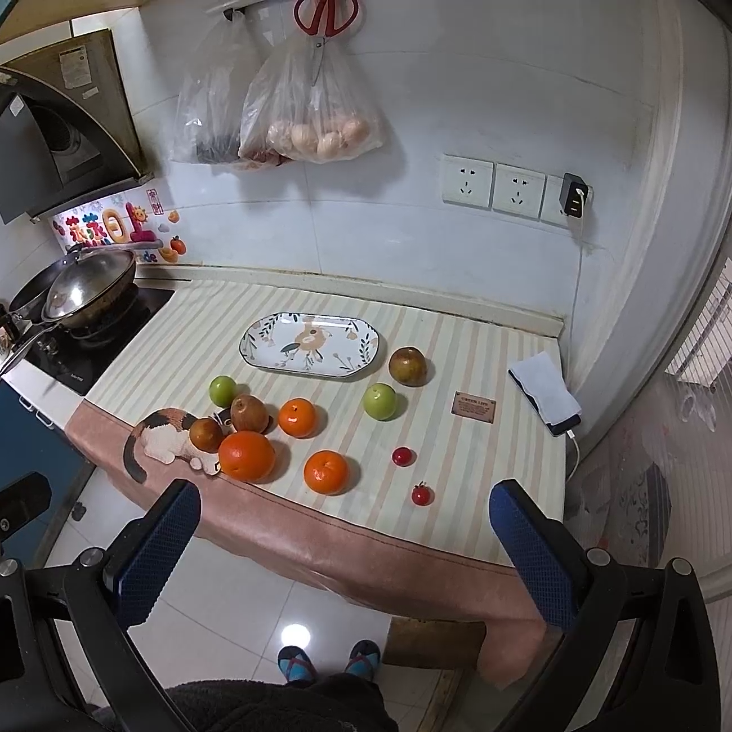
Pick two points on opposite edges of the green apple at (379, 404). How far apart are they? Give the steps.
True size ≈ 5.9 cm
Opposite edges: (379, 383), (379, 420)
Size in pixels = 420 - 383 = 37 px
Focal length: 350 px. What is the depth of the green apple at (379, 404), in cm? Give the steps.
Distance from the camera = focal length * true size / size in pixels = 350 * 5.9 / 37 = 55.8 cm
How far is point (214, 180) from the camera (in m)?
0.66
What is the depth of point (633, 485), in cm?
50.4
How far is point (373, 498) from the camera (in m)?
0.48
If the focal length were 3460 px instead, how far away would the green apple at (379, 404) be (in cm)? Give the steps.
Distance from the camera = focal length * true size / size in pixels = 3460 * 5.9 / 37 = 551.7 cm
